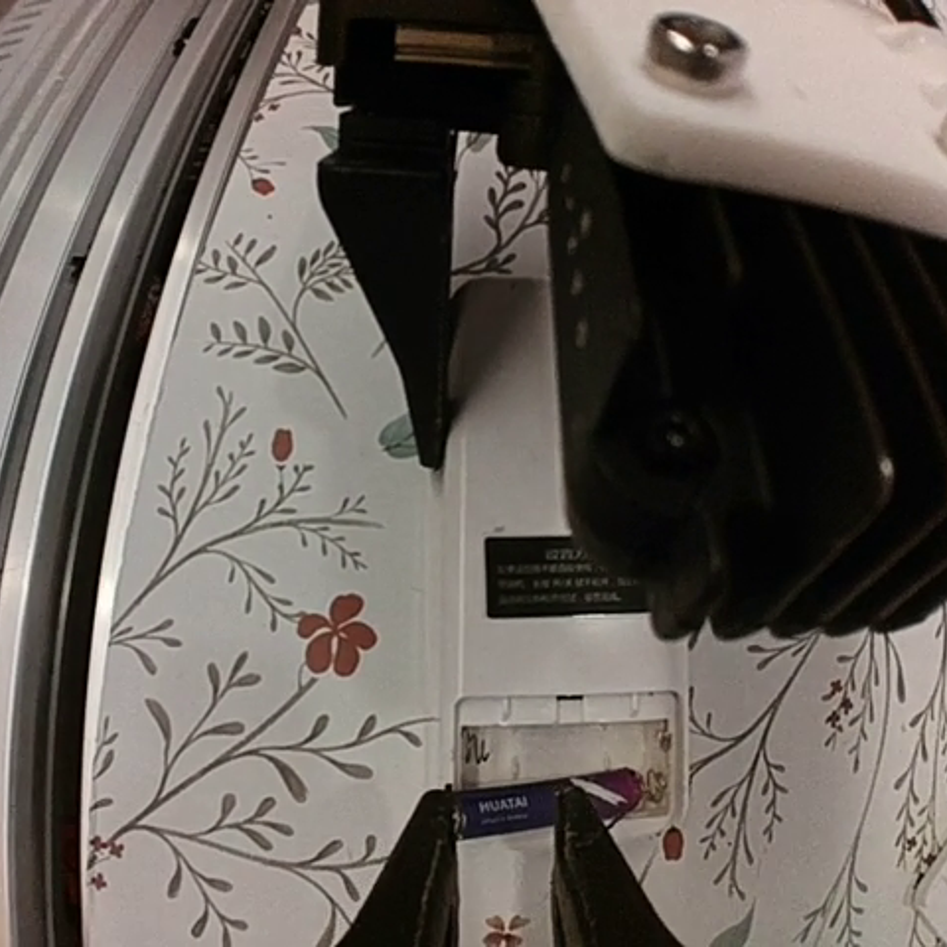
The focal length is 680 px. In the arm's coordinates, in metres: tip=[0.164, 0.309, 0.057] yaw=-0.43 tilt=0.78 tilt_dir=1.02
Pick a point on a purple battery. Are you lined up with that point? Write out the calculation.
Purple battery: pixel (616, 800)
Spot straight below the gripper: (482, 783)
Error right in the picture ≈ 0.029 m
Error up in the picture ≈ -0.005 m
Picture right, in the arm's axes = (cos(yaw), sin(yaw)) = (cos(-0.43), sin(-0.43)) = (0.909, -0.417)
Picture up, in the arm's axes = (-sin(yaw), cos(yaw)) = (0.417, 0.909)
Move = error right × picture right + error up × picture up = 0.029 × (0.909, -0.417) + (-0.005) × (0.417, 0.909) = (0.024, -0.017) m
Goal = tip + move = (0.164, 0.309) + (0.024, -0.017) = (0.188, 0.292) m
Length of the move = √(0.024² + (-0.017)²) = 0.029 m
Lined up (within 0.02 m)? 0.029 ≥ 0.02, so no
